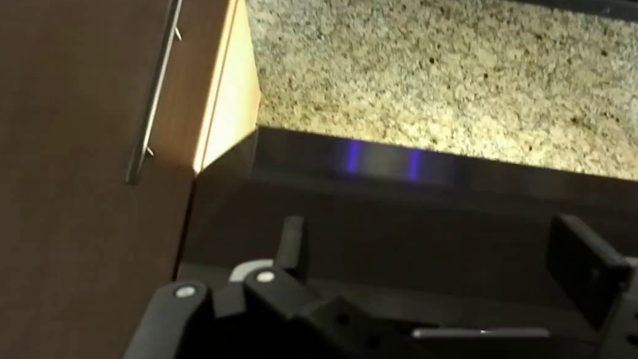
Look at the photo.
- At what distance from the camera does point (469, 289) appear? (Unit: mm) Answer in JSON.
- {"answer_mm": 403}
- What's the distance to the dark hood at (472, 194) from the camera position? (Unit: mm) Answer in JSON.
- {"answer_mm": 301}
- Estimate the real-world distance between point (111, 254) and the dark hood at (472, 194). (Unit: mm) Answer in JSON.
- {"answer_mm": 314}
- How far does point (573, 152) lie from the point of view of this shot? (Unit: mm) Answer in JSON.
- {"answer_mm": 831}
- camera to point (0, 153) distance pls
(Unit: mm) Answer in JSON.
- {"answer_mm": 434}
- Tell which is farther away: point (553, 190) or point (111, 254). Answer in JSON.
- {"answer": "point (111, 254)"}
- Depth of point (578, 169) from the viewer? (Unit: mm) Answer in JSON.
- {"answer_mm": 825}
